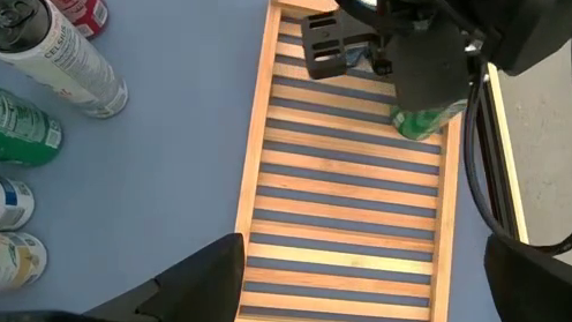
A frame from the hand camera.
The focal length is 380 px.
If you convert top-origin pixel y to y-up coordinates using y' = height - y, which has the larger y', the green aluminium Sprite can at (9, 133) or the silver-topped can at (20, 25)?
Options: the silver-topped can | the green aluminium Sprite can
the silver-topped can
Which side of the image, right or left, is nearer to the green aluminium Sprite can at (9, 133)?
Options: left | right
left
Which of the green aluminium Sprite can at (9, 133) or the silver-topped can at (20, 25) has the larger y coordinate if y increases downward in the image?
Options: the silver-topped can | the green aluminium Sprite can
the green aluminium Sprite can
